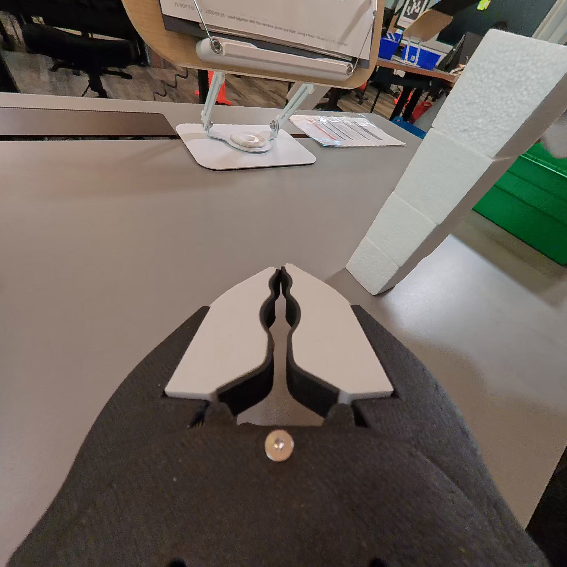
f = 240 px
- which of pixel (474, 394) and pixel (178, 76) does the camera see from farther away
= pixel (178, 76)
- which of pixel (18, 75) and pixel (337, 258) does the camera see from farther away
= pixel (18, 75)
- which of pixel (134, 237) and pixel (540, 487) does the camera see from farther away
= pixel (134, 237)
- how far apart pixel (337, 258) and pixel (540, 487)
Use centimetres. Digits only.
= 24.5
- What distance separates pixel (18, 75) from pixel (547, 513)? Use centimetres. Digits only.
= 367.5
- Checking: how far is pixel (547, 513) from my camera right now? Use centimetres. Digits only.
= 19.6
